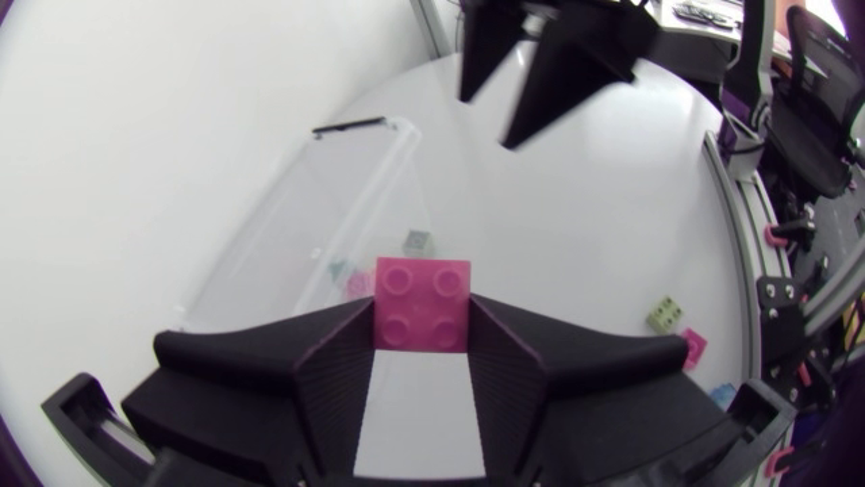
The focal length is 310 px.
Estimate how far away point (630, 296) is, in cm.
26.9
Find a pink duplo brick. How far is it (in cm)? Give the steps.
Location: (422, 286)
Edges: (419, 351), (423, 260)
Size in the image = √((423 - 419)² + (351 - 260)²) = 91 px
Physical size ≈ 3.1 cm
Depth = focal length · physical size / size in the image = 310 · 3.1 / 91 = 10.6 cm
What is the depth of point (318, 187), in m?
0.400
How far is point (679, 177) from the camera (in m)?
0.330
